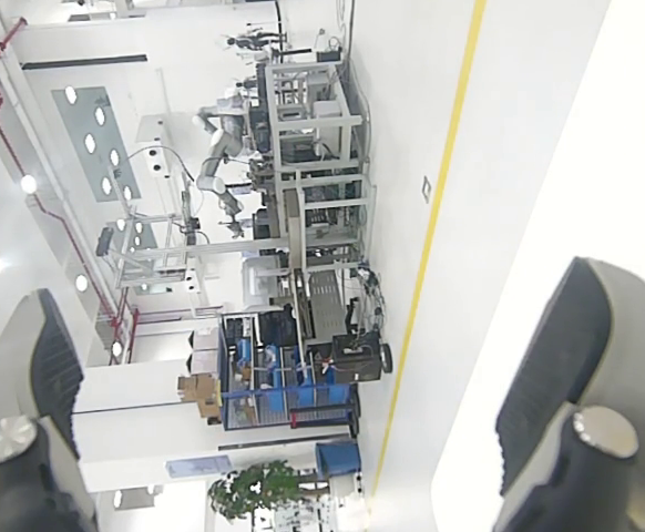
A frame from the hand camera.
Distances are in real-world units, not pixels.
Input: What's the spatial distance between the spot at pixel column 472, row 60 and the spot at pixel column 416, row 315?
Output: Approximately 1.75 m.
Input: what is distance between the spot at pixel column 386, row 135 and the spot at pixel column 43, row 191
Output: Approximately 11.85 m.
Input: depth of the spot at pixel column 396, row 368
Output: Approximately 4.08 m.
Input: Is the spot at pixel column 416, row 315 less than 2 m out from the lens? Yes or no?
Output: No.
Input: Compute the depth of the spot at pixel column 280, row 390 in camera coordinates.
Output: Approximately 6.19 m.
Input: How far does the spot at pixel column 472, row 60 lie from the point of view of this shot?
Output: Approximately 2.10 m.
